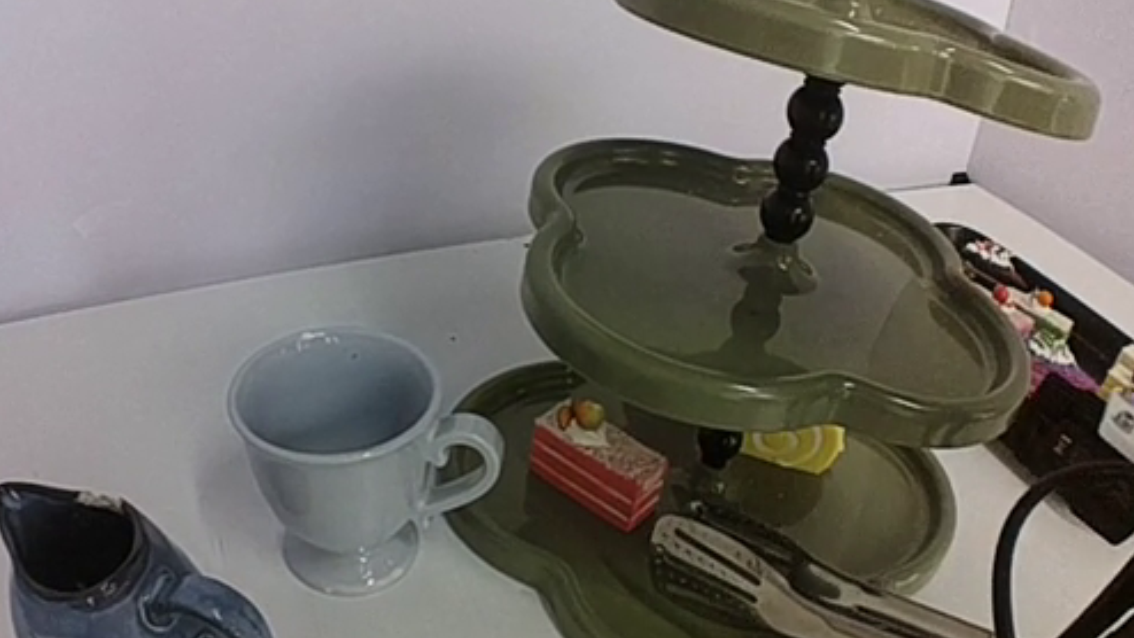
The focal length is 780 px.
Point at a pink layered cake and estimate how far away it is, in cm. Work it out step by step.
Location: (597, 460)
Endpoints: (538, 421), (657, 500)
Size in the image = sqrt((657 - 538)**2 + (500 - 421)**2) = 143 px
Physical size ~ 6.9 cm
Depth = focal length * physical size / size in the image = 780 * 6.9 / 143 = 37.6 cm
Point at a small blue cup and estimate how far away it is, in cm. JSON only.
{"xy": [113, 597], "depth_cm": 23.3}
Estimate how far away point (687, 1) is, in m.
0.203
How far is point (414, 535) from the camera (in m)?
0.356
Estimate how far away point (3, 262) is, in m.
0.490
